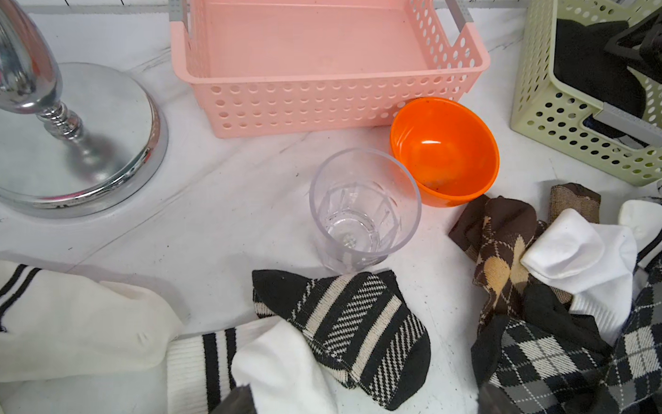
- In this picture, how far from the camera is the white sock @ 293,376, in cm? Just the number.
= 22.5
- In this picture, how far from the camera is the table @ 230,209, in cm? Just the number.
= 30.4
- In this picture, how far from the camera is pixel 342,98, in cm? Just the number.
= 31.1
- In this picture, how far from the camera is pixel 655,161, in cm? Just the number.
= 34.0
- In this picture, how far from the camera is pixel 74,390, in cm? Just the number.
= 23.7
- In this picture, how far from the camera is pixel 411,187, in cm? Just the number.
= 24.0
